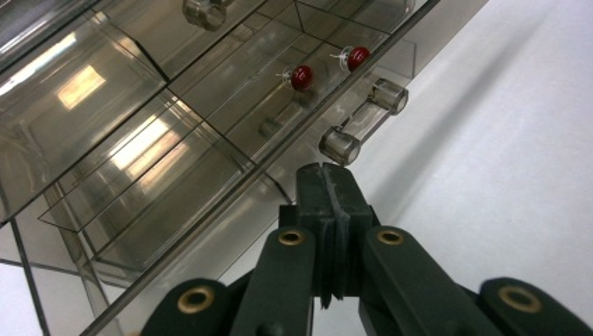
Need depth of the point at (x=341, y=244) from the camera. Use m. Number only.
0.072

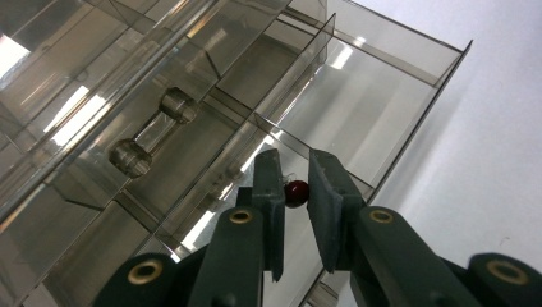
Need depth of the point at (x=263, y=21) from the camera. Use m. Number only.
0.126

